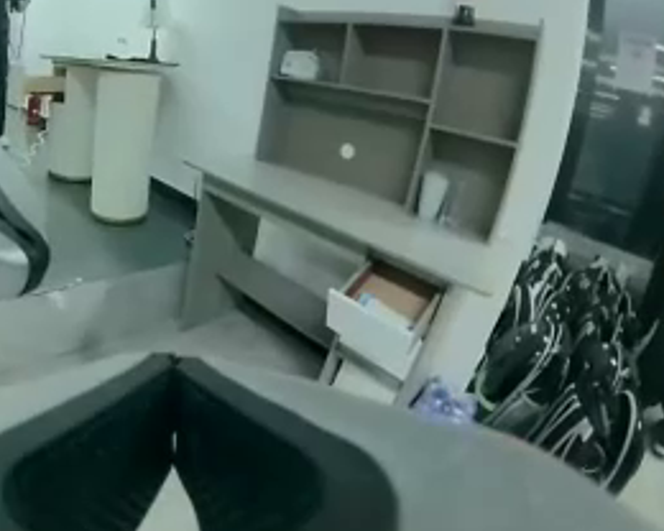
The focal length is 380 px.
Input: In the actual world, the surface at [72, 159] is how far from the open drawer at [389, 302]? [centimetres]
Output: 184.4 cm
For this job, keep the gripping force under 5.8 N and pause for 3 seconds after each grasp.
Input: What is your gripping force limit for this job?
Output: My gripping force must stay under 5.8 N.
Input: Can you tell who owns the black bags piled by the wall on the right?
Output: No, I can't tell from the photo who owns those bags.
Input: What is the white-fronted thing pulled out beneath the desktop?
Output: An open drawer
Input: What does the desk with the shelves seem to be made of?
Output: Wood or wood-like board
